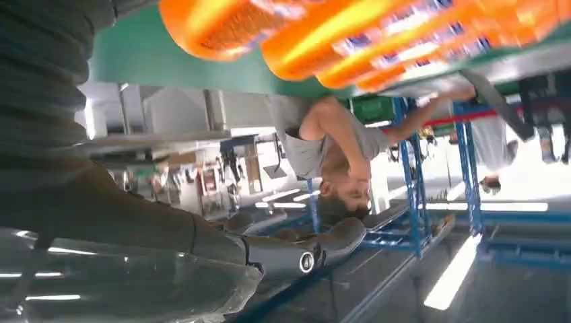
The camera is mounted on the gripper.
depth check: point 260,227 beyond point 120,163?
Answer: Yes.
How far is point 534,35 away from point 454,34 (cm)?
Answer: distance from point 534,35 to point 454,34 is roughly 11.2 centimeters
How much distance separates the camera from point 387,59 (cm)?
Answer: From the viewpoint of this photo, point 387,59 is 33.5 centimeters away.
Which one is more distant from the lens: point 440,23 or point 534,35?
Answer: Of point 440,23 and point 534,35, the more distant from the viewpoint is point 534,35.
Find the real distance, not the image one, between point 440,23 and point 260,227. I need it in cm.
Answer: Straight-line distance, point 440,23 to point 260,227: 556.0 centimeters.
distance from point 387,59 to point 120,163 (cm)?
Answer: A straight line from point 387,59 to point 120,163 would be 116.7 centimeters long.
